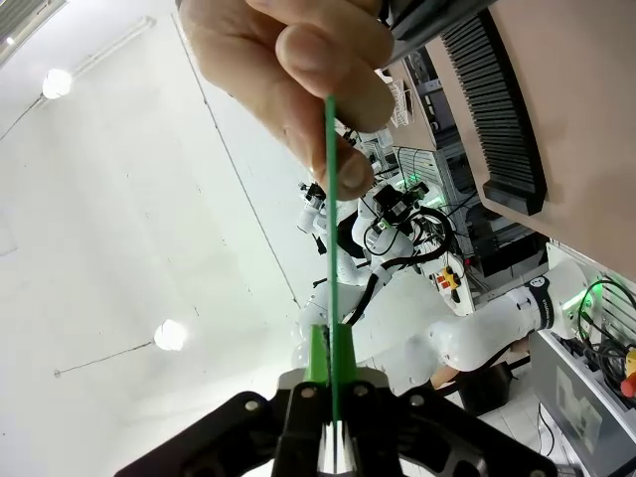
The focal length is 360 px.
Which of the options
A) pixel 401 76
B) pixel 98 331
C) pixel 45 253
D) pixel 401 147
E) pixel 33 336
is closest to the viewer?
pixel 401 76

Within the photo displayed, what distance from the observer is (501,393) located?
2471 millimetres

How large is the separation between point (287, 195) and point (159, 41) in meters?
2.785

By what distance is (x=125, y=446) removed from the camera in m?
3.704

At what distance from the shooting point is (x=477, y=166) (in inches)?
30.29

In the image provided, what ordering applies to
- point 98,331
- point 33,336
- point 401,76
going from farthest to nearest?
1. point 98,331
2. point 33,336
3. point 401,76

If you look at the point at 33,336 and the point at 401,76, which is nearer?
the point at 401,76

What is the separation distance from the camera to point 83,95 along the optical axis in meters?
3.867

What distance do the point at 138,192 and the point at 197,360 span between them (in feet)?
8.878

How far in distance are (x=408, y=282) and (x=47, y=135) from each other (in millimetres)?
5604

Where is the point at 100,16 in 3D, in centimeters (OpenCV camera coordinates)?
(-291.0, -307.8, 342.8)

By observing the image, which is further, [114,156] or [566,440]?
[114,156]

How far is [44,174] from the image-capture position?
397.0cm

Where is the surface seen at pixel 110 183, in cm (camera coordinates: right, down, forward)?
(-283.8, -87.1, 427.7)

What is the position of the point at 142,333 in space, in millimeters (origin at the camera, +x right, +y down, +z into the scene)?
(-2725, 1329, 4981)

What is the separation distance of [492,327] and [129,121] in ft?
15.852

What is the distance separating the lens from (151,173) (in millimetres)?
4377

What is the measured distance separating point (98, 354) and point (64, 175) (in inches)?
104.33

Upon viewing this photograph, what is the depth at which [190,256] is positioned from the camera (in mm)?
4822

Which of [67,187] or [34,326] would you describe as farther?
[67,187]

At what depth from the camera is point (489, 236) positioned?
5.914 feet

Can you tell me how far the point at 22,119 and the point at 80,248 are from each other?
86.74 inches

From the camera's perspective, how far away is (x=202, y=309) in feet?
16.669
